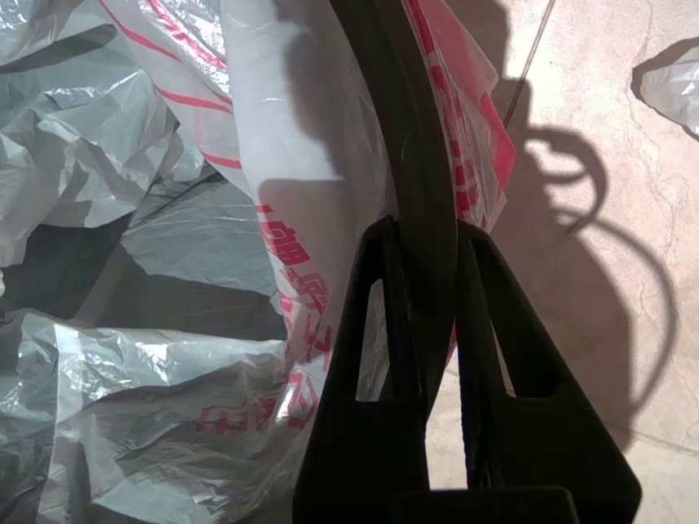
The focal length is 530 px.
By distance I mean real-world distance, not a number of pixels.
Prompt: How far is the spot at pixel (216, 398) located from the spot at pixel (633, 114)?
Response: Close to 31.8 cm.

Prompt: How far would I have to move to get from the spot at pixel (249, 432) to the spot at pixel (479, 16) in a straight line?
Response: Around 29.5 cm, point to point.

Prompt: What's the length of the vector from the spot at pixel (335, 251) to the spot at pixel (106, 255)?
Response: Looks like 16.0 cm.

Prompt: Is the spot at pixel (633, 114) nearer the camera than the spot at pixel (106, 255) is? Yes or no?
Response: no

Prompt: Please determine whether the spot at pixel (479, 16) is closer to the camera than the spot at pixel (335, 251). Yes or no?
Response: no

